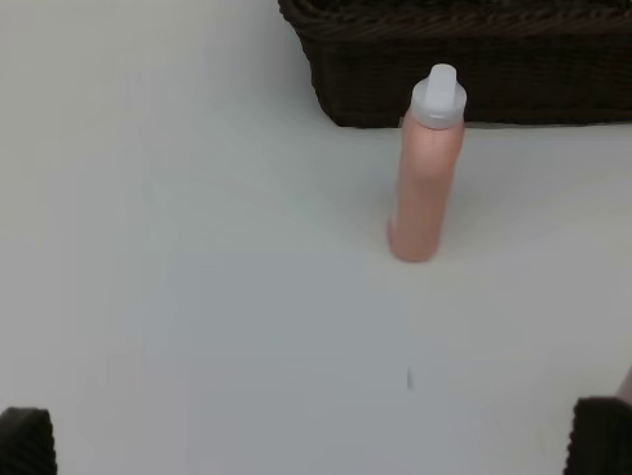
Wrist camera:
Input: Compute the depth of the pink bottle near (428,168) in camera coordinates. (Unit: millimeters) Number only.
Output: 410
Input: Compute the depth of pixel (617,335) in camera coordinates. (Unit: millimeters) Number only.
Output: 439
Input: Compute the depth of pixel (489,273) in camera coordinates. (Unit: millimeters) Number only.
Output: 465
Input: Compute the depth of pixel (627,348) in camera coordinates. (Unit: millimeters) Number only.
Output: 434
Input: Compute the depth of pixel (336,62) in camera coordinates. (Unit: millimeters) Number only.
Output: 487
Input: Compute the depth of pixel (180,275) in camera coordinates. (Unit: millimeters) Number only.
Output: 458
